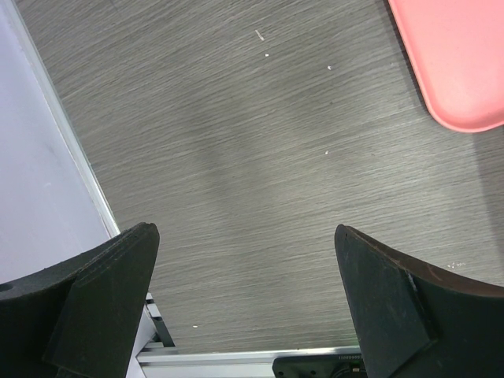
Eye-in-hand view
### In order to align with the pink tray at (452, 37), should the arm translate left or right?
right

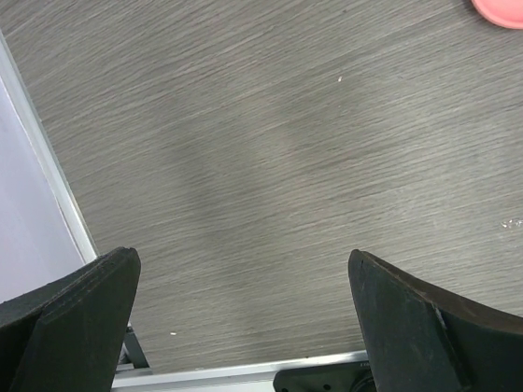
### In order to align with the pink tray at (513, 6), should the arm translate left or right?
right

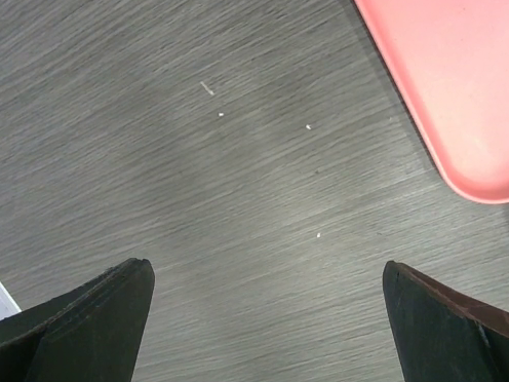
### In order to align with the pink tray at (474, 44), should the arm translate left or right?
right

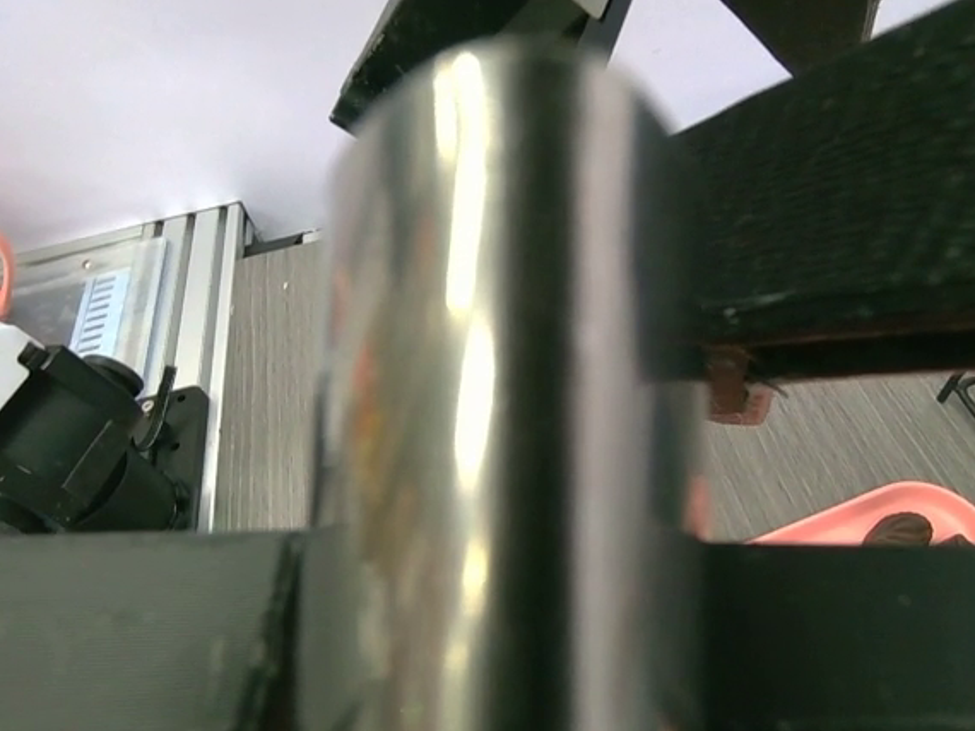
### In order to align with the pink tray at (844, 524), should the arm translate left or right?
right

